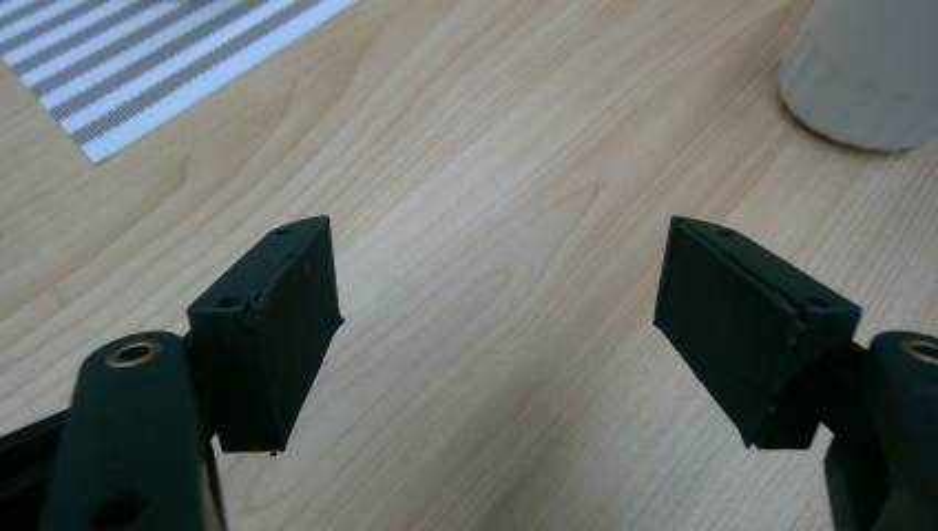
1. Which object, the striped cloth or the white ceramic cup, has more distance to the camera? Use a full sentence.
Seen from the camera, of the striped cloth and the white ceramic cup the further one is the striped cloth.
